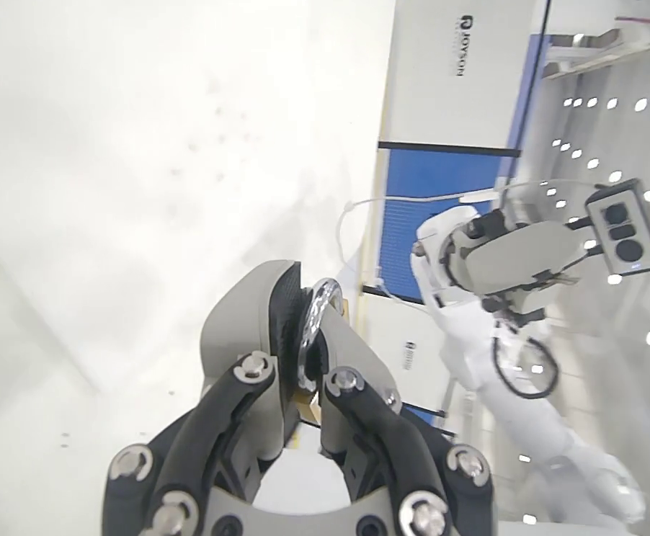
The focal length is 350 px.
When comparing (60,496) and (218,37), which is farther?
(218,37)

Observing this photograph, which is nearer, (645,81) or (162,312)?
(162,312)

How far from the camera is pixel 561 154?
20.542ft

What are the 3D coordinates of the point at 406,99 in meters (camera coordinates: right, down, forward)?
(0.692, -1.425, 3.035)

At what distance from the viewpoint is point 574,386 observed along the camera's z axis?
5.876m

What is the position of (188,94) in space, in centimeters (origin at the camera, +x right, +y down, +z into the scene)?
(-8.1, -10.2, 20.3)

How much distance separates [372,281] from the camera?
3832 mm

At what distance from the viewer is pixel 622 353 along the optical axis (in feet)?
17.732

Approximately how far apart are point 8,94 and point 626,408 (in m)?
7.206

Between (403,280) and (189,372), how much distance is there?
11.526ft

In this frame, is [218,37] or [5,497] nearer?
[5,497]

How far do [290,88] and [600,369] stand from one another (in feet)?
24.379

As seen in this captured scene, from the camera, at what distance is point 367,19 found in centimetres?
46.4

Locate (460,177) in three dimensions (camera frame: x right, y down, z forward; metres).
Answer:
(1.162, -0.776, 3.069)

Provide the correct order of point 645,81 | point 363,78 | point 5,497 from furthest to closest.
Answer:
point 645,81 → point 363,78 → point 5,497

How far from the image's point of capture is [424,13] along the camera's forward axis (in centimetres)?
274.8

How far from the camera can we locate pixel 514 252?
0.952 ft

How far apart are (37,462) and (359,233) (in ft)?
2.109

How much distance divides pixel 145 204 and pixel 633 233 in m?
0.338

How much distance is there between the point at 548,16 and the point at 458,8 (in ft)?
2.034

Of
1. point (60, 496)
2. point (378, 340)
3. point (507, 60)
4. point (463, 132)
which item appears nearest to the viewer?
point (60, 496)

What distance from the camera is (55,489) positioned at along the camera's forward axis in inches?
6.68

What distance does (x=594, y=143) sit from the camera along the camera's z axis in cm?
597.7
